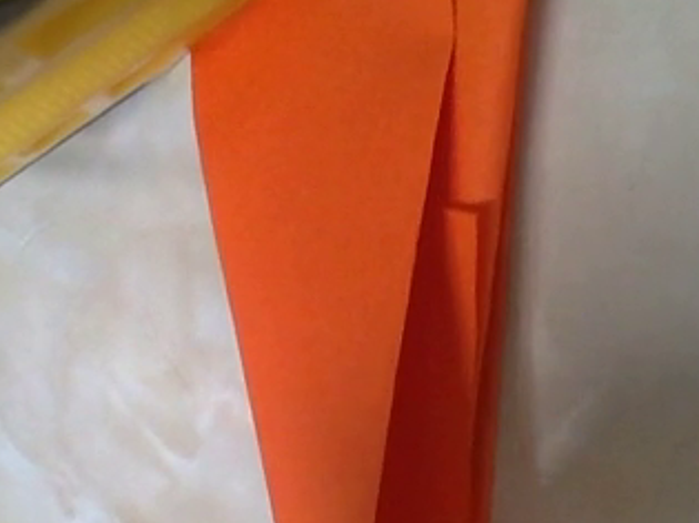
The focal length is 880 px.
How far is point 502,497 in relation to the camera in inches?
3.42

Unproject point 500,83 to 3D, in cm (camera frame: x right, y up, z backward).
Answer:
(1.3, 1.6, -8.1)

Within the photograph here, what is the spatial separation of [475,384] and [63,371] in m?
0.08

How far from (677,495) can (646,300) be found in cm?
1.7

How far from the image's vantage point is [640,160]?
7.5cm

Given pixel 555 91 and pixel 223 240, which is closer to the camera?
pixel 555 91

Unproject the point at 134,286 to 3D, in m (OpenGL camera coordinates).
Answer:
(-0.031, -0.004, -0.124)

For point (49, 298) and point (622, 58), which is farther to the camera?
point (49, 298)

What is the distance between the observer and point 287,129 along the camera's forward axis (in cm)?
9.7

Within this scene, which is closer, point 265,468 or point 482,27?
point 482,27

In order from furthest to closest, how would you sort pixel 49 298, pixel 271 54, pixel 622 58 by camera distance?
pixel 49 298 > pixel 271 54 > pixel 622 58

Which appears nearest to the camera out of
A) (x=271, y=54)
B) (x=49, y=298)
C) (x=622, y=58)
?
(x=622, y=58)

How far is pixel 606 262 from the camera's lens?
7.8 centimetres

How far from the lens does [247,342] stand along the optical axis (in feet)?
0.34

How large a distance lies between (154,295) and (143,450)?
2.5cm

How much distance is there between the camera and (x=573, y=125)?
0.08 meters

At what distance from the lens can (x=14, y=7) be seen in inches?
1.61

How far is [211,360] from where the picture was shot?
115 millimetres

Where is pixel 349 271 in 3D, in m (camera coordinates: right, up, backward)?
(0.000, -0.001, -0.093)

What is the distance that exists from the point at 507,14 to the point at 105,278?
74 mm

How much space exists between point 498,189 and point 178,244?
50mm

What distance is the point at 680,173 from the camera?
7.3 centimetres
